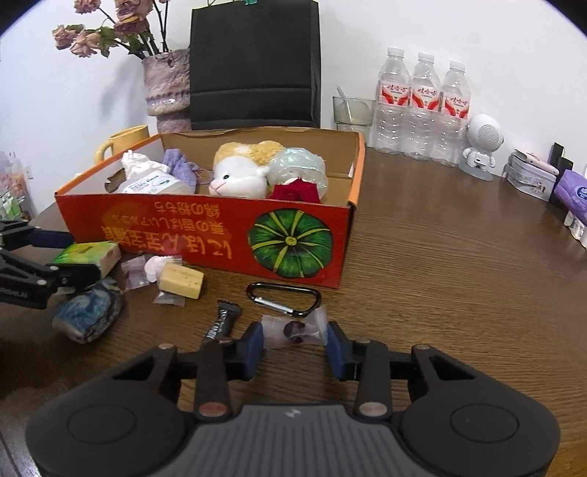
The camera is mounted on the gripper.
<question>Estimate the camera's range to the small dark snack bar @ (x=222, y=322). (Unit: millimetres) Answer in a sentence.</question>
<answer>The camera sees the small dark snack bar @ (x=222, y=322) at a depth of 174 mm.</answer>
<question>What's the depth of the black carabiner clip @ (x=284, y=298) in this frame (millimetres)? Answer in a sentence.</question>
<answer>The image puts the black carabiner clip @ (x=284, y=298) at a depth of 201 mm.</answer>
<question>I need to know which of the point at (x=309, y=390) and the red rose @ (x=297, y=192) is farther from the camera. Answer in a sentence.</question>
<answer>Of the pair the point at (x=309, y=390) and the red rose @ (x=297, y=192), the one farther out is the red rose @ (x=297, y=192).</answer>
<question>Relative to the camera, is the point at (x=409, y=58) nearer than the point at (x=88, y=286)?</question>
<answer>no</answer>
<question>How much more distant than the point at (x=430, y=354) is the point at (x=199, y=316) (millimetres)? Answer in a sentence.</question>
<answer>The point at (x=199, y=316) is more remote from the camera than the point at (x=430, y=354) by 105 mm.</answer>
